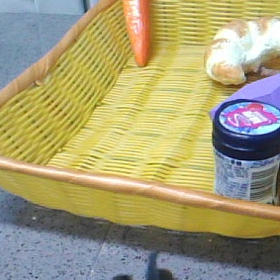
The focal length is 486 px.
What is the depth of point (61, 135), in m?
0.451
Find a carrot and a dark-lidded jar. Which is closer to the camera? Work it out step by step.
Carrot: at (135, 2), depth ≈ 56.2 cm
Dark-lidded jar: at (248, 149), depth ≈ 30.4 cm
Depths: 30.4 < 56.2
Closer to the camera: dark-lidded jar
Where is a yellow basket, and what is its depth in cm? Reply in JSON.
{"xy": [119, 130], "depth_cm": 46.7}
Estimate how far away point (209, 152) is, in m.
0.429
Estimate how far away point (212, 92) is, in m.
0.514
